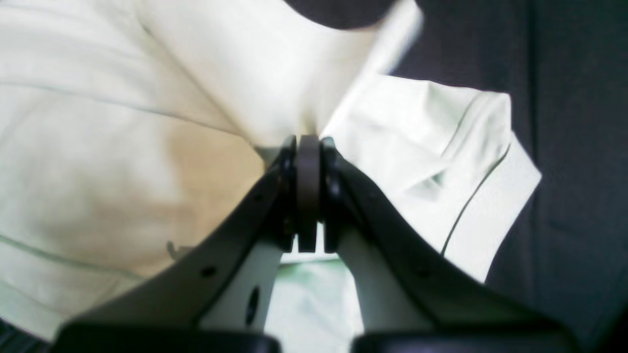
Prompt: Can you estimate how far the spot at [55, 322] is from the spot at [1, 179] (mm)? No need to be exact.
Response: 115 mm

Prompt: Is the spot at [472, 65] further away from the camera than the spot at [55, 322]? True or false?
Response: False

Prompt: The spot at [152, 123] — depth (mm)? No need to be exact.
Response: 176 mm

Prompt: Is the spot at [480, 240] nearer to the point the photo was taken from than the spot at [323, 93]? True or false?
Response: False

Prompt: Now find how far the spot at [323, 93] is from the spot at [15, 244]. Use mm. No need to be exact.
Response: 246 mm

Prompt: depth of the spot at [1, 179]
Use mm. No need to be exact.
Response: 182 mm

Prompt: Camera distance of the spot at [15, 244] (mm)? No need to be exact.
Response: 193 mm

